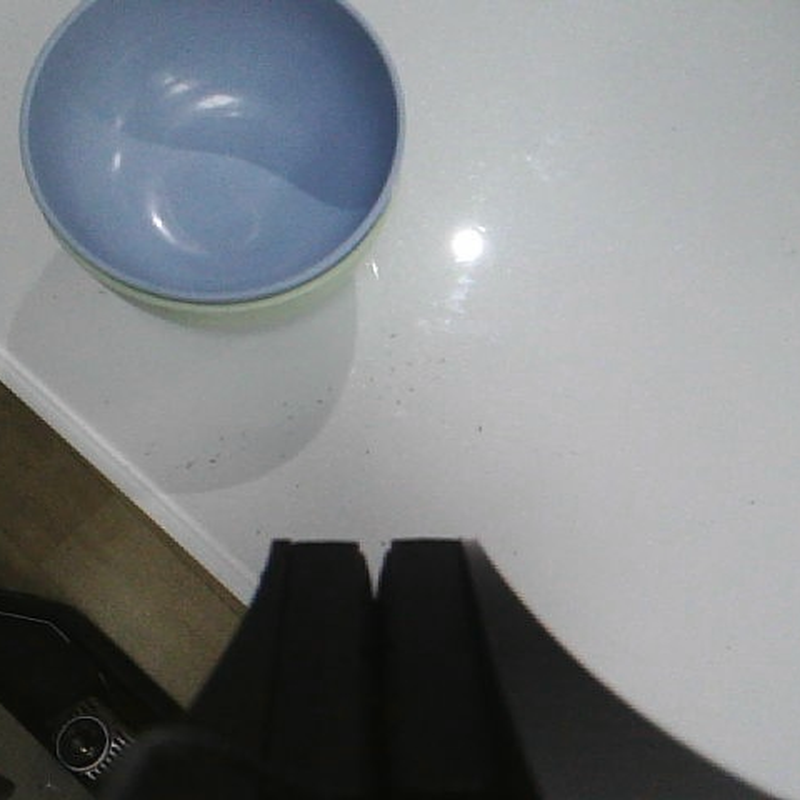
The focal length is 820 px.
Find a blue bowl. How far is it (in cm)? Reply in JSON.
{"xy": [210, 142], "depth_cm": 35.2}
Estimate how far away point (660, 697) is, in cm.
29.9
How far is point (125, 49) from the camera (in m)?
0.319
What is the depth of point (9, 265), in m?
0.348
